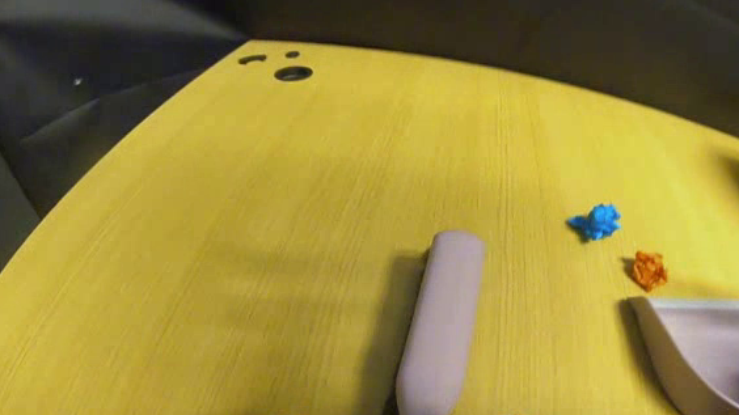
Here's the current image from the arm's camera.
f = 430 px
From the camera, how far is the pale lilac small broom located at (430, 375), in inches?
7.6
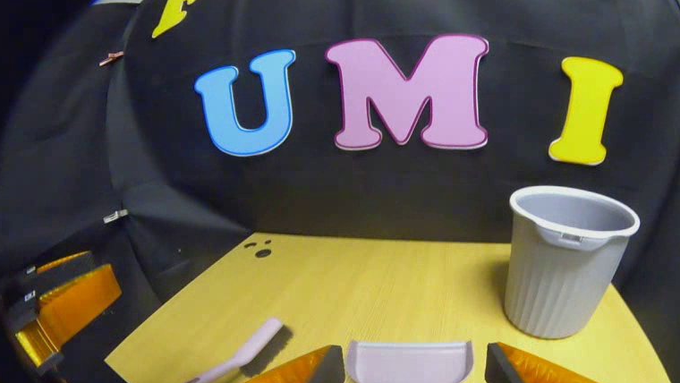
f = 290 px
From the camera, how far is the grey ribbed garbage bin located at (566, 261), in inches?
11.0
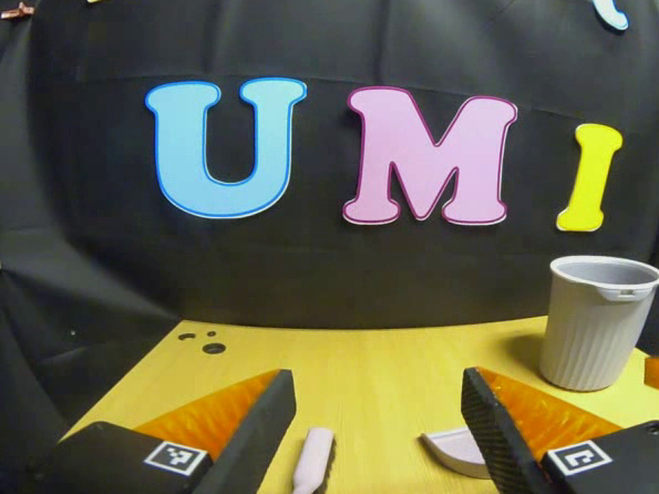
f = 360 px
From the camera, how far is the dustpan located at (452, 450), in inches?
15.9
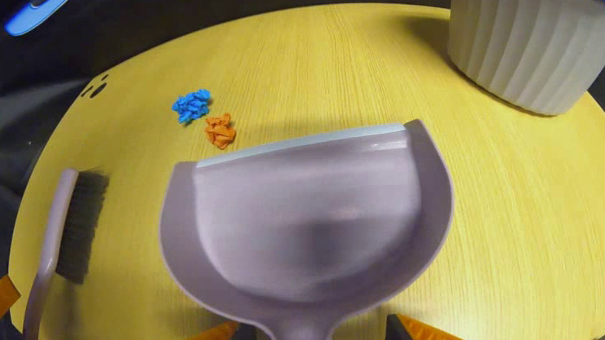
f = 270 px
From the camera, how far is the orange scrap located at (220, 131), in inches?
9.6
